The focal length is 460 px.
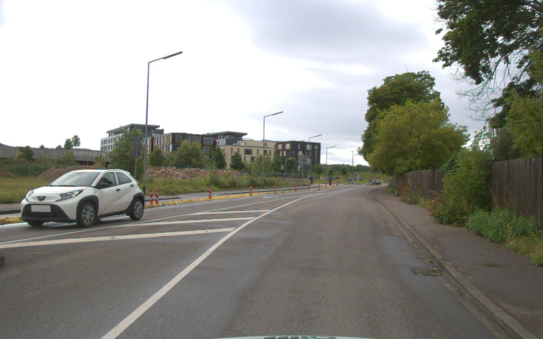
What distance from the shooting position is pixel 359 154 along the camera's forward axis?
172ft

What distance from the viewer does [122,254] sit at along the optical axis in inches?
315

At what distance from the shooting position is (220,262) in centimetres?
780

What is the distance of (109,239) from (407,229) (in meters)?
8.97

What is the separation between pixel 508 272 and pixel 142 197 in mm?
10831

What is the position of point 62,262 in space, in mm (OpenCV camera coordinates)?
(-3355, 1436, 7189)

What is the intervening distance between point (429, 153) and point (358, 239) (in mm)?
32600

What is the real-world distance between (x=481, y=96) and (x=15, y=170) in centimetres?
7239

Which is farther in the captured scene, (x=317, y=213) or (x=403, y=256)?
(x=317, y=213)

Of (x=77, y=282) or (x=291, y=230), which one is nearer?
(x=77, y=282)

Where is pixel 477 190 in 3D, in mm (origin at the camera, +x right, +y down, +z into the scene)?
(6498, 736, 14720)

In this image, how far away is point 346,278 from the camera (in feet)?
23.3

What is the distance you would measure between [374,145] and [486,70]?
819 inches

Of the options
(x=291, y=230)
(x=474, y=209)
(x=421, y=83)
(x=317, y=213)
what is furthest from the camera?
(x=421, y=83)

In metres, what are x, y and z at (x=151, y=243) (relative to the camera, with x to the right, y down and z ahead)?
(-2.54, 1.51, 9.35)

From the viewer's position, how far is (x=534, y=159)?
11.2 metres

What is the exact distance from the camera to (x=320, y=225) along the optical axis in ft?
47.1

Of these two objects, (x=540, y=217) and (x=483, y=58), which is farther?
(x=483, y=58)

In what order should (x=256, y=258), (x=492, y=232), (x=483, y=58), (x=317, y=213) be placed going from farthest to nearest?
(x=483, y=58), (x=317, y=213), (x=492, y=232), (x=256, y=258)

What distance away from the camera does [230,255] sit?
28.2 ft

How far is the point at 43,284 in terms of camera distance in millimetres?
5855

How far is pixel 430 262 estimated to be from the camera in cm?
888

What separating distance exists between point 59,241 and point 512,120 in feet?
41.5
